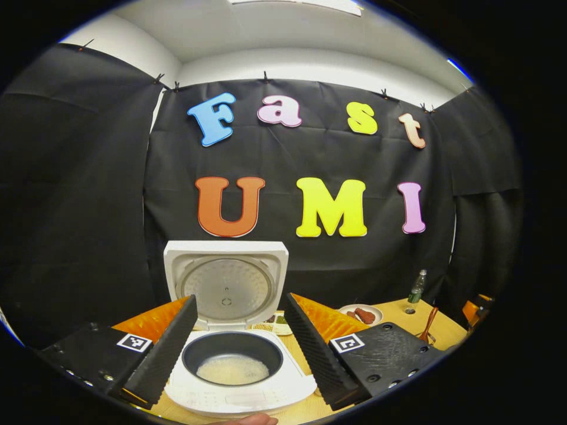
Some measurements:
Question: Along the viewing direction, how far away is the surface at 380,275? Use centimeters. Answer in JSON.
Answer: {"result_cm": 80.5}

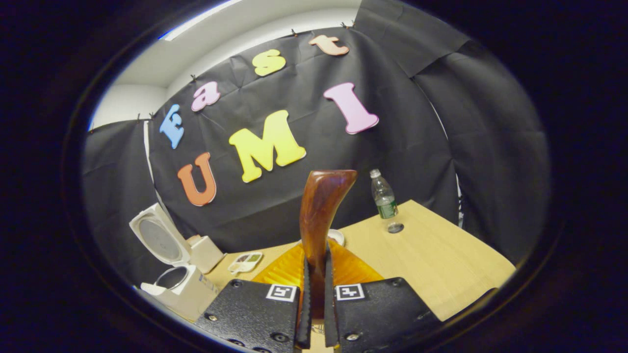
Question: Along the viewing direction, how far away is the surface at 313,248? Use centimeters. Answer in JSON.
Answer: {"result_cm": 10.3}

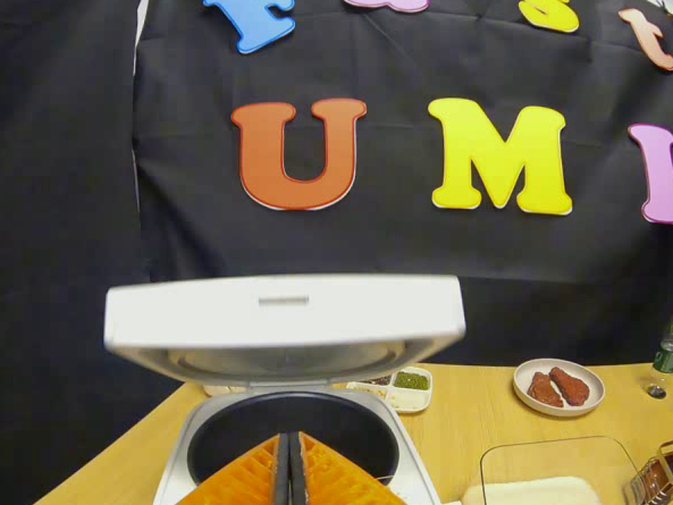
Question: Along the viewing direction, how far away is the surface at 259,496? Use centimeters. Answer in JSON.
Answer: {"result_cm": 8.8}

